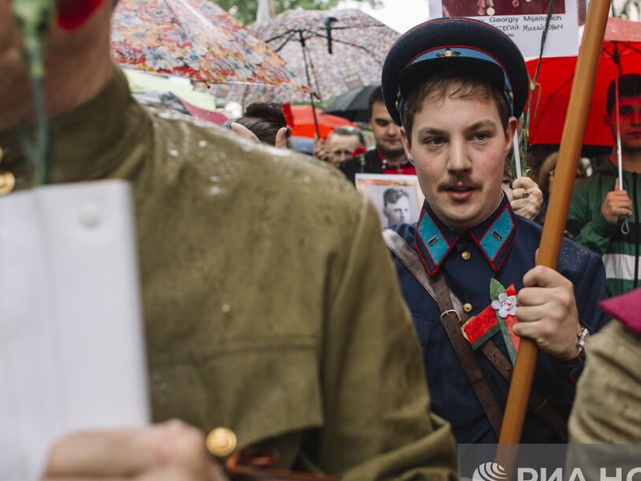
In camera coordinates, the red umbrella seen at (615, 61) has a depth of 3.70 m.
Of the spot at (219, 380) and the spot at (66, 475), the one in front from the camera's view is the spot at (66, 475).
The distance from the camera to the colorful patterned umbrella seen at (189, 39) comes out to 3.58 m.
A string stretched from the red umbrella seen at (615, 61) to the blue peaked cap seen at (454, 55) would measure 1.63 m.
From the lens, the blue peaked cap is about 2.19 m away.
